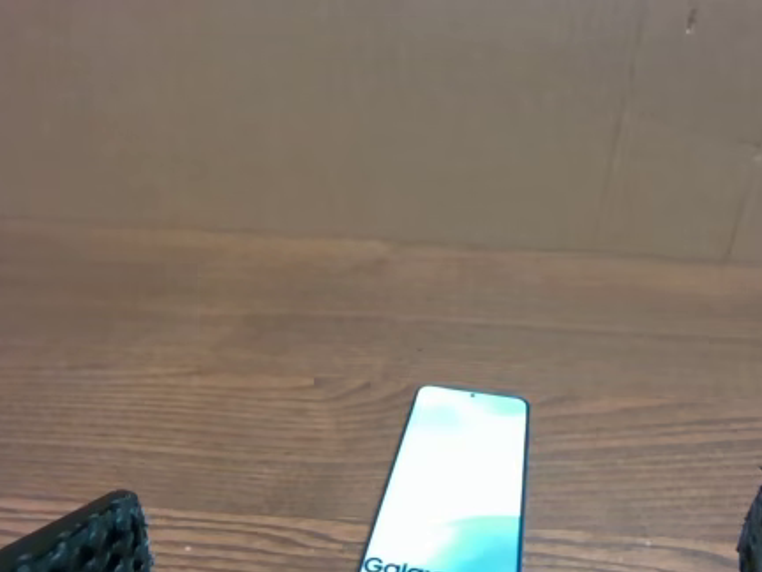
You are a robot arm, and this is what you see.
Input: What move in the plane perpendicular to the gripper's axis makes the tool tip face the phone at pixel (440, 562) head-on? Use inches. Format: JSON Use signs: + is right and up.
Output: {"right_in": 0, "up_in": -6}
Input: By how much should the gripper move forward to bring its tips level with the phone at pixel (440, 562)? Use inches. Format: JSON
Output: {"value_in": 5}
